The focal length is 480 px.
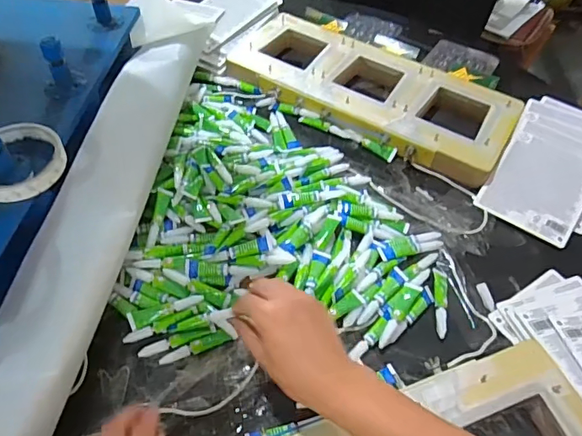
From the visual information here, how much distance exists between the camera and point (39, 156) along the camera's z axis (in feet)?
1.483

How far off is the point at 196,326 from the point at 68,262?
146 millimetres

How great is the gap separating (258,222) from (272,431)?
0.728 ft

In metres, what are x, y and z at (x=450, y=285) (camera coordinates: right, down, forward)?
(0.183, 0.078, 0.565)

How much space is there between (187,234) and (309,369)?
25.2 cm

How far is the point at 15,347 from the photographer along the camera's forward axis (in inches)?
15.83

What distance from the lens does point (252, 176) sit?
60.4 cm

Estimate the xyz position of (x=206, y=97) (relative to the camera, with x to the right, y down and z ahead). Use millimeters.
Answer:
(-129, -184, 715)

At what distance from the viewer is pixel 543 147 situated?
67.1cm

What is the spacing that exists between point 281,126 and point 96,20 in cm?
28.5

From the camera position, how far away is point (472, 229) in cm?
61.8

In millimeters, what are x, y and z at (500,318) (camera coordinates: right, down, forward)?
(230, 111, 543)

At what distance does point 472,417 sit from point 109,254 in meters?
0.380

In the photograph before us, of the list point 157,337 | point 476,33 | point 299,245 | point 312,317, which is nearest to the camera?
point 312,317

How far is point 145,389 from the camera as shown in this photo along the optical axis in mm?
471

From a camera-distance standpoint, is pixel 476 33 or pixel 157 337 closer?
pixel 157 337

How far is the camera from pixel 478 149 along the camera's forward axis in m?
0.651

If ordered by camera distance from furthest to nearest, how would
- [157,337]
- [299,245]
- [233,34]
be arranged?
[233,34] > [299,245] > [157,337]

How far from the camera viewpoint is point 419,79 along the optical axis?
732 millimetres

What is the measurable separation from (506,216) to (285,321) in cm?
38.0

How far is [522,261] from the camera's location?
595mm

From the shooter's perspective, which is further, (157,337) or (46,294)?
(157,337)

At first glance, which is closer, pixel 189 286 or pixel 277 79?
pixel 189 286
